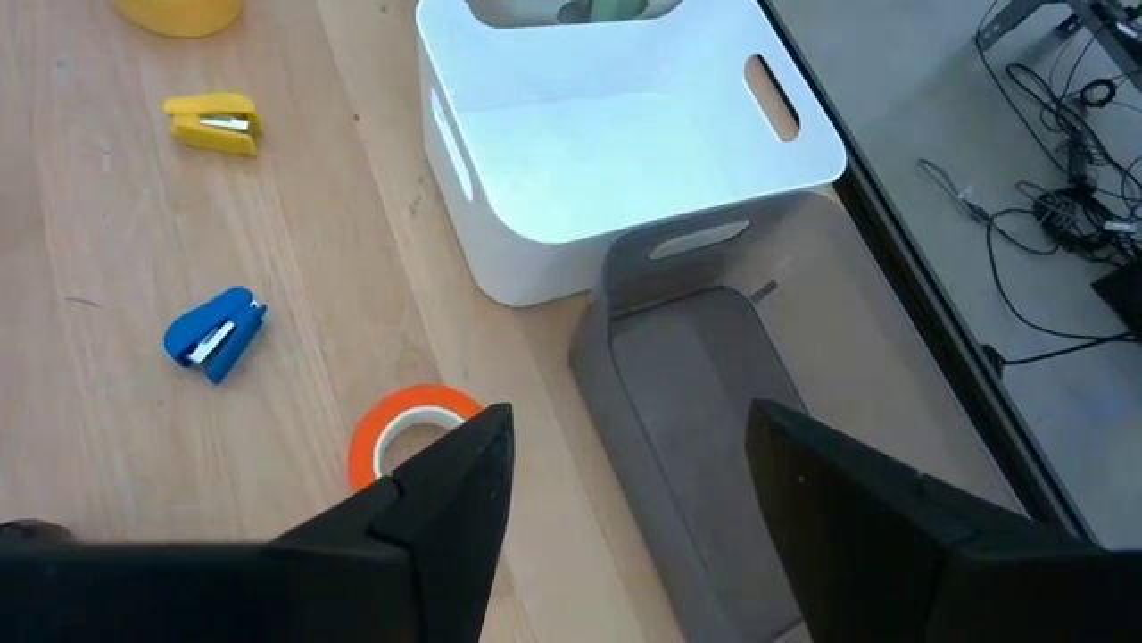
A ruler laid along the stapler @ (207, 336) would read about 4 centimeters.
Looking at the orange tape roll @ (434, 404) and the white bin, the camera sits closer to the orange tape roll.
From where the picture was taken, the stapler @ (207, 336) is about 24 centimeters away.
